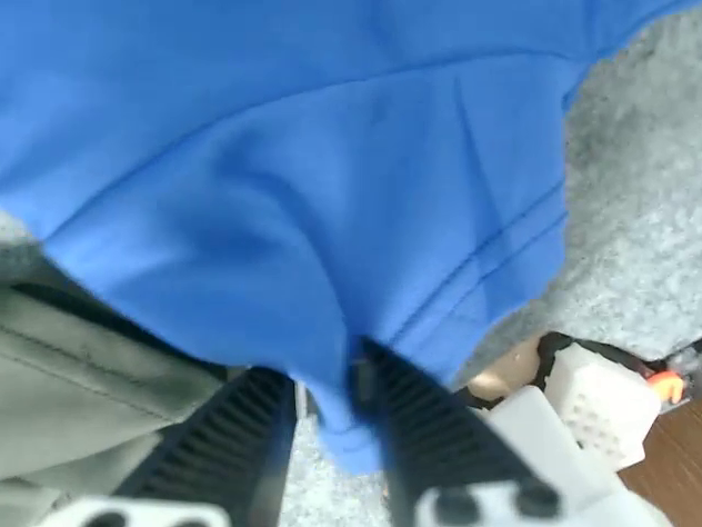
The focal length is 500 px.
How far back from the lens is the point at <651, 242>?
A) 0.11 m
B) 0.20 m

B

Report the depth value at the point at <88, 310>.
A) 0.20 m
B) 0.51 m
C) 0.13 m
D) 0.32 m

C

the olive garment near <98, 364> vs the point at <598, 137>, which is further away
A) the olive garment near <98, 364>
B) the point at <598, 137>

B

I'd like the distance from the camera to the point at <174, 381>.
A) 0.06 m
B) 0.13 m

B

Seen from the camera, which is farther off, the point at <675, 199> or the point at <468, 493>?
A) the point at <468, 493>
B) the point at <675, 199>

B

Not the pixel distance, the real one: how far is the point at <88, 310> from the point at <468, 493>?
A) 0.10 m
B) 0.17 m

A

